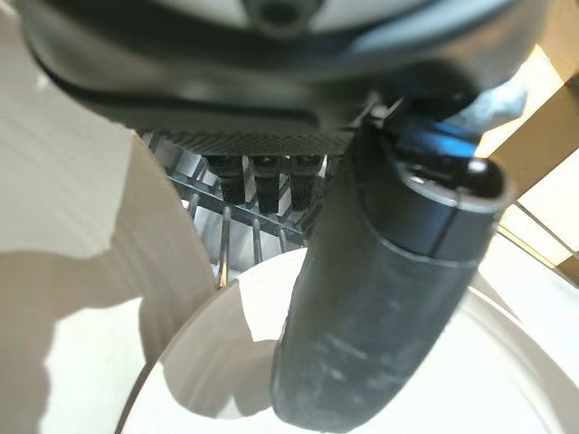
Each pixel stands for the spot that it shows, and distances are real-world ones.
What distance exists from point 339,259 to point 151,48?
0.174ft

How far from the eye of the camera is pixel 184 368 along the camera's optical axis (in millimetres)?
131

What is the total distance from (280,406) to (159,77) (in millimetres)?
105

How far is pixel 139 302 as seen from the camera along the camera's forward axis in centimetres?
15.5

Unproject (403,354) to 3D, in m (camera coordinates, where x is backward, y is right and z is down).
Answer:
(-0.070, 0.025, 0.032)

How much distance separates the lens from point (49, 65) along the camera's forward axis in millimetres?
48

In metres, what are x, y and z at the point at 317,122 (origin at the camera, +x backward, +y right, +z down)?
(-0.069, 0.004, -0.027)

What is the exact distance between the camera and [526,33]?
0.131 ft

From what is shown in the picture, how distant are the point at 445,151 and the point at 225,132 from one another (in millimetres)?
55

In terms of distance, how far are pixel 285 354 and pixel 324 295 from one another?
0.033 meters

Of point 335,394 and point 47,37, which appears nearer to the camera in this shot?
point 47,37

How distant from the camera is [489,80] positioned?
0.148ft

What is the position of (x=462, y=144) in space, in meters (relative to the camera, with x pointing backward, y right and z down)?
(-0.050, 0.029, -0.015)

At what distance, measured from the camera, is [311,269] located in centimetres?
7.2

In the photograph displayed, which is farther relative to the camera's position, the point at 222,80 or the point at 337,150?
the point at 337,150

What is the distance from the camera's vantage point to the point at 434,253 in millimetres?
58

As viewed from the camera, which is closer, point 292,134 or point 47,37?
point 47,37

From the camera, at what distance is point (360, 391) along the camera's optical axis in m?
0.078

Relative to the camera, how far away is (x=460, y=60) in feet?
0.131

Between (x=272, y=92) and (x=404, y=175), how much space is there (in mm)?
32

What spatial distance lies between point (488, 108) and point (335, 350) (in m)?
0.062
